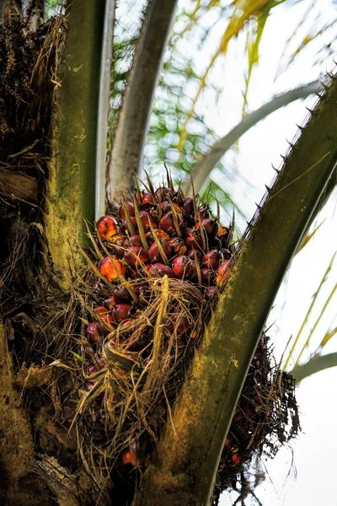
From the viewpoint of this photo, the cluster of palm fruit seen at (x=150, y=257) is 4.3 ft away.
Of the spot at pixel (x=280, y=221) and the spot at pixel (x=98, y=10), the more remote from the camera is the spot at pixel (x=98, y=10).
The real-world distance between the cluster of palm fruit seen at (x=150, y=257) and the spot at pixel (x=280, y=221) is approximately 0.8 ft.
